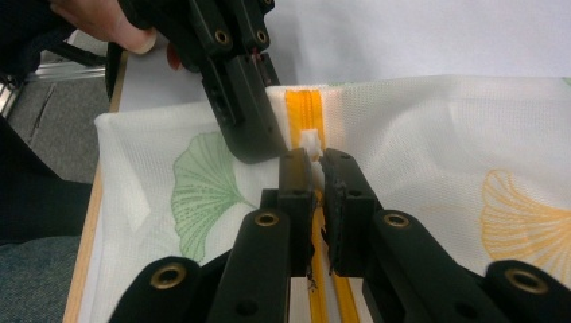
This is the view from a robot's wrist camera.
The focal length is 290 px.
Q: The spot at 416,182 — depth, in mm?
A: 129 millimetres
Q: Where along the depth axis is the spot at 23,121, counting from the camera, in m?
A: 1.003 metres
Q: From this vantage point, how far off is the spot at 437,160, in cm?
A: 13.5 centimetres
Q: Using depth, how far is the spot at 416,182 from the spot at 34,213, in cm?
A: 33.5 centimetres
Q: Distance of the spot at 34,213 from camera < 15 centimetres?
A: no
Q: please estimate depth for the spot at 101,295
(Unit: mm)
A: 127 millimetres
